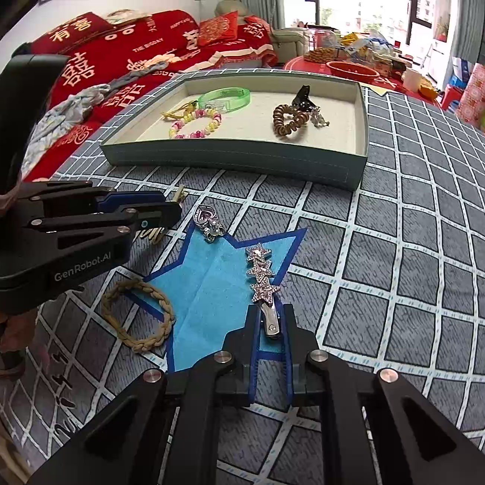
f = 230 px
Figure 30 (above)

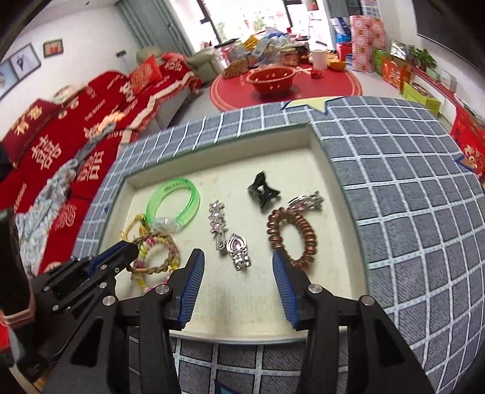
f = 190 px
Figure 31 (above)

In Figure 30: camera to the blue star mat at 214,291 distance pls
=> Roughly 14.0 cm.
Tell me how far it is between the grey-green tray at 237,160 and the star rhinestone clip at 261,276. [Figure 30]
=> Roughly 10.5 cm.
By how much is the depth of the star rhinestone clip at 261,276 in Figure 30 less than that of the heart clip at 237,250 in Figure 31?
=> 3.0 cm.
